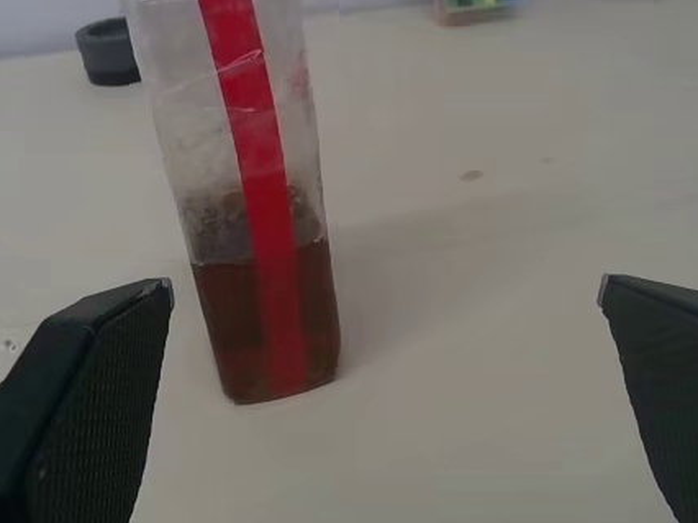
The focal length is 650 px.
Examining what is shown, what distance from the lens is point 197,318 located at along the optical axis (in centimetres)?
24.6

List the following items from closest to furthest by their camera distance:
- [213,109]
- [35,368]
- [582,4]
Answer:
[35,368]
[213,109]
[582,4]

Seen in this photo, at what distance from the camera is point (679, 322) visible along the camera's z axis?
82 millimetres

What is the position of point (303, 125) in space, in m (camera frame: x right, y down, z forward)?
(-0.012, -0.036, 0.171)

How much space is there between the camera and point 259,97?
0.526 feet

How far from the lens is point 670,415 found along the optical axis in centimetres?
8.5

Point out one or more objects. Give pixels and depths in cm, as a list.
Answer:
- reddish-brown drink (259, 327): 19.6 cm

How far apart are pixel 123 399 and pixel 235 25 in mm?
99

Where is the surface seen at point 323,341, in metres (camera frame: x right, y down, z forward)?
(-0.008, 0.025, 0.208)

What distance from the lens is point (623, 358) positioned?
0.320 ft

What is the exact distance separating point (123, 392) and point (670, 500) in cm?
7.1

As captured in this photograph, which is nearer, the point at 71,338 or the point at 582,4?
the point at 71,338

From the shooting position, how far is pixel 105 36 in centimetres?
47.7

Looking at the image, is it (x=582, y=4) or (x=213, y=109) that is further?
(x=582, y=4)

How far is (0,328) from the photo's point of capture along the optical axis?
0.825 feet

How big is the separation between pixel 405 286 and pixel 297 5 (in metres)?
0.12

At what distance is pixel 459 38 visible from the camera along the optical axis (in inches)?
20.06

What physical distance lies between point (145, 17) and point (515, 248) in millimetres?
172
